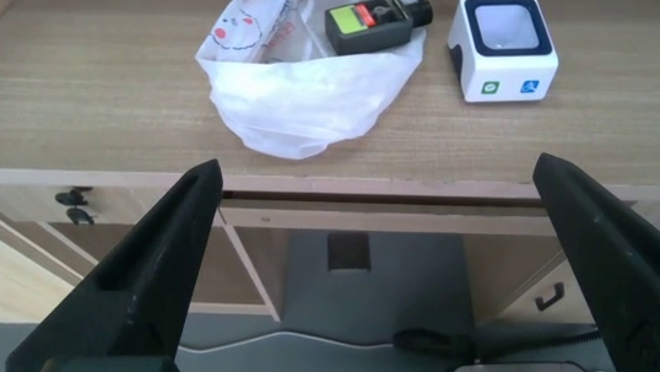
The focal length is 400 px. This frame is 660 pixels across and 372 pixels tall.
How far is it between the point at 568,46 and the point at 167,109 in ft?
1.673

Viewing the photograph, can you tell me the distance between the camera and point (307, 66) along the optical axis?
14.64 inches

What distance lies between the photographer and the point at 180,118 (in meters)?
0.458

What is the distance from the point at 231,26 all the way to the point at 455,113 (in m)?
0.261

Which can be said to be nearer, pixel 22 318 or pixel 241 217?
pixel 241 217

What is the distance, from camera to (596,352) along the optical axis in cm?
98.7

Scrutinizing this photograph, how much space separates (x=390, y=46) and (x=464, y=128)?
14.8 centimetres

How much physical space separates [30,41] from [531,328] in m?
1.157

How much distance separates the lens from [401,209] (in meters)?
0.492

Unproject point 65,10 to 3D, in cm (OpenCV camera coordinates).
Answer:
(-36.6, -24.3, 57.2)

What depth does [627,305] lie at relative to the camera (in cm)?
8.6

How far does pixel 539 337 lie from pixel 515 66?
0.830 meters

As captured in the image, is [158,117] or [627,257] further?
[158,117]

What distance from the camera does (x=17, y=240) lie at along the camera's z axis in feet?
2.010

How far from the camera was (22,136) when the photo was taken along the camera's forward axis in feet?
1.465

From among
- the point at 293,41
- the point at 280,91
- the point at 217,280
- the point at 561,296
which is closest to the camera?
the point at 280,91

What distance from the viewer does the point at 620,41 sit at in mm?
535

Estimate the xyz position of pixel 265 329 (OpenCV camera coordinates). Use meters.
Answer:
(-0.161, 0.362, 1.029)

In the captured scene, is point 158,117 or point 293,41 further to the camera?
point 293,41

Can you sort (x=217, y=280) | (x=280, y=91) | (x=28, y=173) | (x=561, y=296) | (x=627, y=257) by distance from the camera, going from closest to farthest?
(x=627, y=257), (x=280, y=91), (x=28, y=173), (x=561, y=296), (x=217, y=280)

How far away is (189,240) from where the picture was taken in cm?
10.6

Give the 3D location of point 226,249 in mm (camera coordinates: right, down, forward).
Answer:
(-258, 160, 1025)

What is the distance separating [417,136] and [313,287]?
2.397 ft
